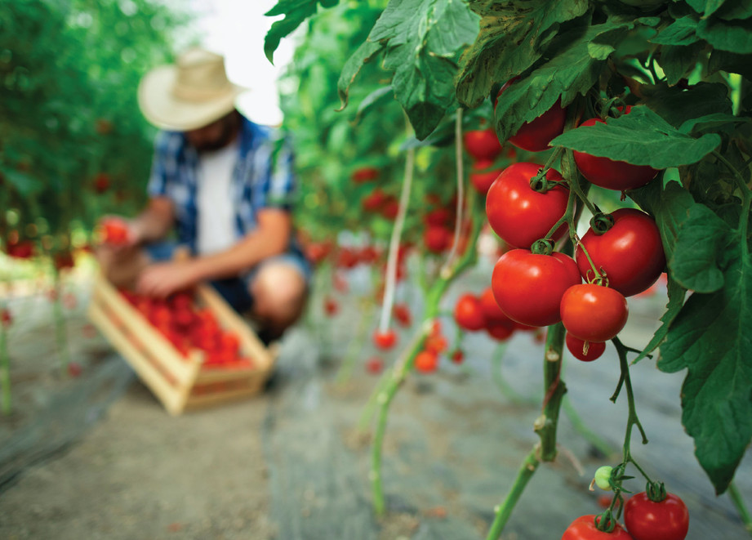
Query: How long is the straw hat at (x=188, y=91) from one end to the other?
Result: ~0.35 meters.
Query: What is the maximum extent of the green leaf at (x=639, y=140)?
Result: ~0.13 meters.
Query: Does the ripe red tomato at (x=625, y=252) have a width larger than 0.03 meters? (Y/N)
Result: Y.
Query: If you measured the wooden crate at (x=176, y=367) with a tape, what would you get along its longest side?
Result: ~0.50 meters.
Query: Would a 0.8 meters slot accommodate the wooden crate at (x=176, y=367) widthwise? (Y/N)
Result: Y.
